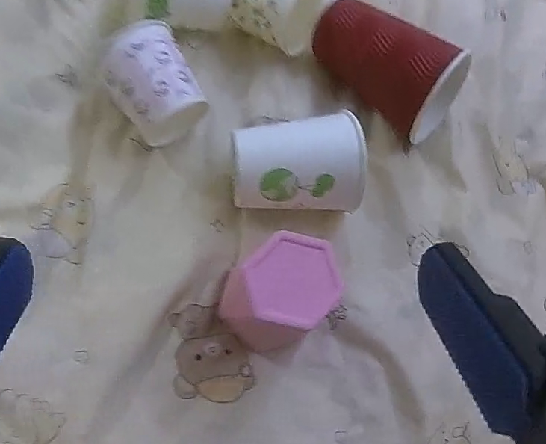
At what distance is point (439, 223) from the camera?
347 millimetres

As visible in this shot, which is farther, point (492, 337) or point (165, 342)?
point (165, 342)

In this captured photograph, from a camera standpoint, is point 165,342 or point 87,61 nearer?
point 165,342

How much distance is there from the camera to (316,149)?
0.287 metres

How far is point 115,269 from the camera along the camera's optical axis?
0.978 feet

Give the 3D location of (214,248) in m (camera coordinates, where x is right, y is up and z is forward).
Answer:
(-0.040, -0.019, 0.318)

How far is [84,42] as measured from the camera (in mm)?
328

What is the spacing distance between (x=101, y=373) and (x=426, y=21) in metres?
0.419

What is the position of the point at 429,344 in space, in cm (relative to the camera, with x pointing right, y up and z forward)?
(11.2, -9.2, 31.2)

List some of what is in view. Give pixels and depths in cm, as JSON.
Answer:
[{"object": "red ribbed cup", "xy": [390, 68], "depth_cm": 32.2}, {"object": "pink hexagonal cup", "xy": [281, 292], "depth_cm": 22.7}, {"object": "small lilac-print cup", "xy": [152, 84], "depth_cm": 29.1}, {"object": "yellow bear-print bedspread", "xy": [520, 83], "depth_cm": 40.0}]

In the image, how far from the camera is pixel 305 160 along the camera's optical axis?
28.7 centimetres

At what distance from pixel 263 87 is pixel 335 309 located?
18.7 cm

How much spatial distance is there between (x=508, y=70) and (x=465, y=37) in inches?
2.20

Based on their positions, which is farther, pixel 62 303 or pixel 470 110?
pixel 470 110

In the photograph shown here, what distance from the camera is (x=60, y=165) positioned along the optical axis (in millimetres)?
306

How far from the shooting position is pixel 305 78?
376 millimetres

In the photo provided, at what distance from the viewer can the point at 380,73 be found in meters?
0.328

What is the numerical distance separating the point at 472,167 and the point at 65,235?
0.326 m
